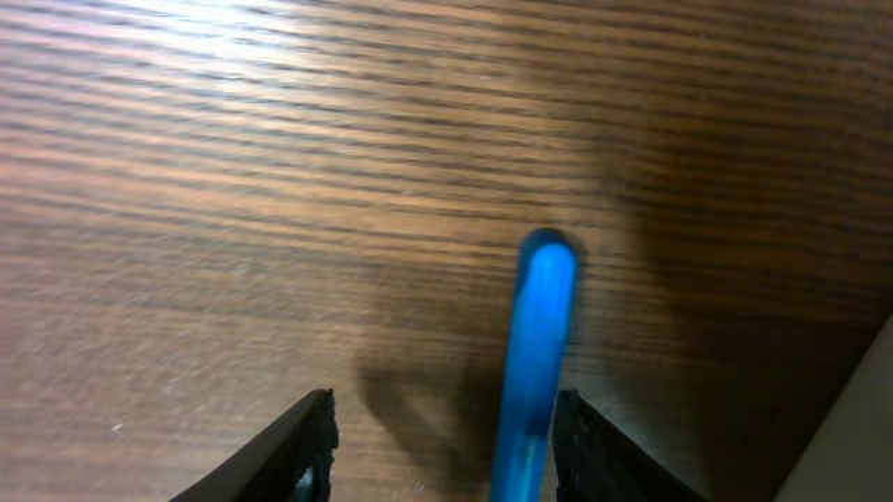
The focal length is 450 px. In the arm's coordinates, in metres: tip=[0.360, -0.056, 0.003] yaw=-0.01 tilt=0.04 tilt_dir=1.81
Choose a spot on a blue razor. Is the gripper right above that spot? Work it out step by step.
Blue razor: pixel (542, 335)
Going straight down, the gripper lands at: (444, 366)
Error right in the picture ~ 0.020 m
Error up in the picture ~ 0.016 m
Picture right, in the arm's axes = (cos(yaw), sin(yaw)) = (cos(-0.01), sin(-0.01)) = (1.000, -0.010)
Picture up, in the arm's axes = (-sin(yaw), cos(yaw)) = (0.010, 1.000)
Move = error right * picture right + error up * picture up = 0.020 * (1.000, -0.010) + 0.016 * (0.010, 1.000) = (0.020, 0.016) m
Target = tip + move = (0.360, -0.056) + (0.020, 0.016) = (0.380, -0.040) m
Length of the move = sqrt(0.020**2 + 0.016**2) = 0.026 m
Lined up (within 0.02 m)? 0.026 >= 0.02, so no
